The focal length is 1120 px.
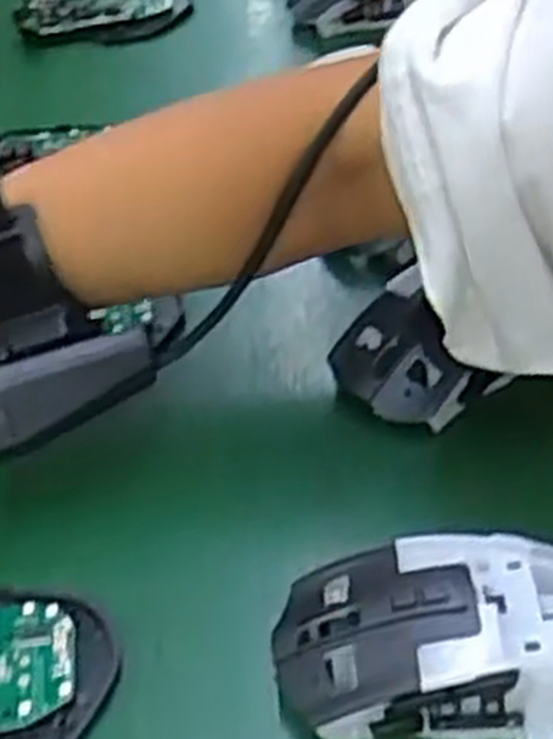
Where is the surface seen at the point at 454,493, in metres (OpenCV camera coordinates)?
(0.066, 0.046, 0.428)

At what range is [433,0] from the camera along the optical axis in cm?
36.7

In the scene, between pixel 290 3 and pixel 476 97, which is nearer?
pixel 476 97

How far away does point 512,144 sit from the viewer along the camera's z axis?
0.330 meters

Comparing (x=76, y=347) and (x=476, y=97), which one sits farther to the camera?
(x=76, y=347)

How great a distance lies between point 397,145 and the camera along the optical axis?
1.157ft

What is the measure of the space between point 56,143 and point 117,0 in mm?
183

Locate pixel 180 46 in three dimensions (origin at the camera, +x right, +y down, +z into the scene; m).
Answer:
(-0.063, -0.212, 0.723)

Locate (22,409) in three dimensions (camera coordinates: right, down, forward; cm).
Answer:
(-9.0, 1.4, 39.8)

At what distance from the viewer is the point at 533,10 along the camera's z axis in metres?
0.335

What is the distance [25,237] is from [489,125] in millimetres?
163

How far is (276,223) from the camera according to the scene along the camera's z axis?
0.402 m

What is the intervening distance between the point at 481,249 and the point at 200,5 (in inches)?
18.21

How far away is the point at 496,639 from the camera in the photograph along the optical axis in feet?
1.077

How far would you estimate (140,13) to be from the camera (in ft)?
2.390

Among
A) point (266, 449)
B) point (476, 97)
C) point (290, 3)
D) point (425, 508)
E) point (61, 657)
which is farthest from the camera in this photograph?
point (290, 3)

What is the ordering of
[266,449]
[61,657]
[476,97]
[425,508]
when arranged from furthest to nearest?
[266,449]
[425,508]
[61,657]
[476,97]

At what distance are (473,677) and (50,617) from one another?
0.468 ft

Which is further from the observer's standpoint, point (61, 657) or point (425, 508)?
point (425, 508)

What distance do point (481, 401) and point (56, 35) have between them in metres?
0.426

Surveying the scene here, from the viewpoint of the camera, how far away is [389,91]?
1.150 ft

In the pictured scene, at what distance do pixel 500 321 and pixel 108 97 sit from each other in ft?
1.437

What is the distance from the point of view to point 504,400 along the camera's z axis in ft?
1.433
